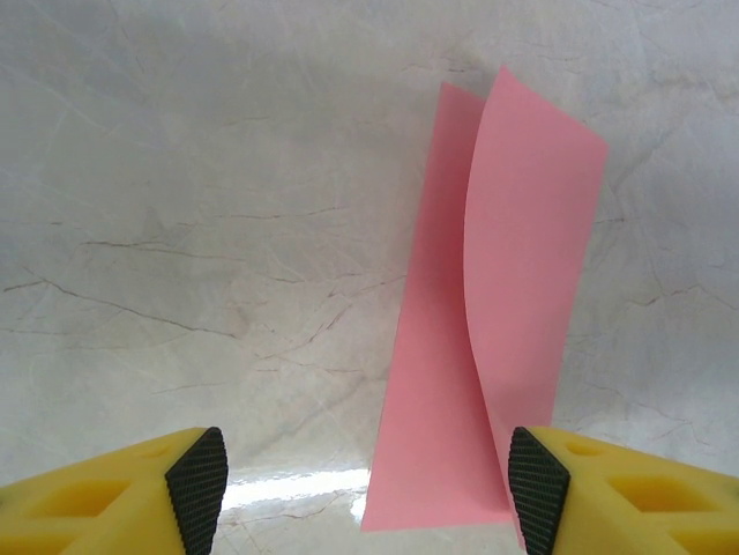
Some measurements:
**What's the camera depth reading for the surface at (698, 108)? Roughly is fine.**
Estimated at 27cm.

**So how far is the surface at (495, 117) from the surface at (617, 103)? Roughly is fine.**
Roughly 9cm in a straight line.

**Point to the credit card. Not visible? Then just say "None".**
None

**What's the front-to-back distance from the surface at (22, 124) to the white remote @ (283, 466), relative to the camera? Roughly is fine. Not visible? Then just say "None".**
None

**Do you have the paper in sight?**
yes

